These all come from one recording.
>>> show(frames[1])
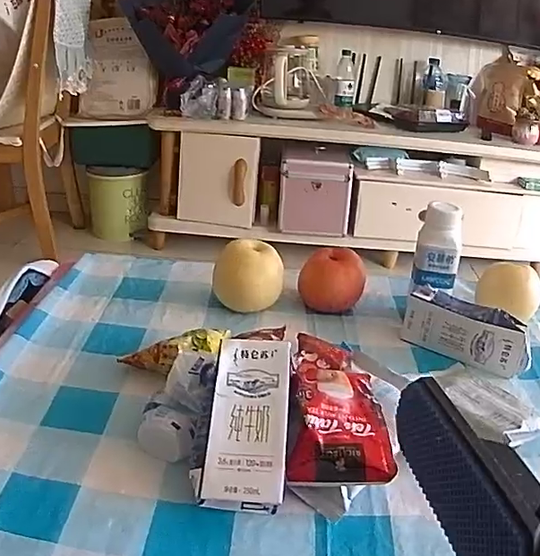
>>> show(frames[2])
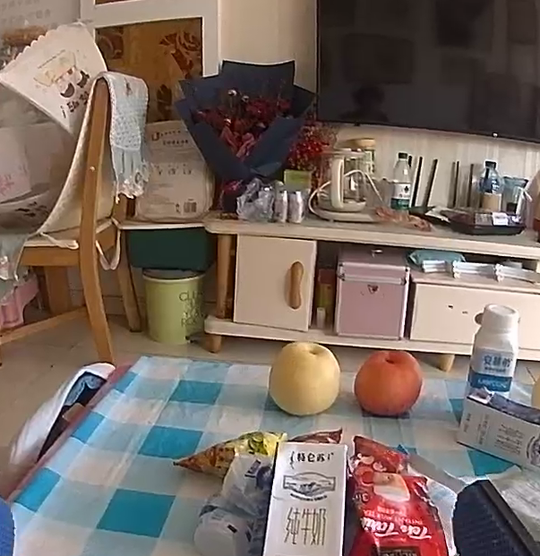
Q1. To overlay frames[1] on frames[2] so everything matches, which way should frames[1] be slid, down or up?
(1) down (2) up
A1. 1

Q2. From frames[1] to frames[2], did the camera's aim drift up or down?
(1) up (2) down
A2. 1

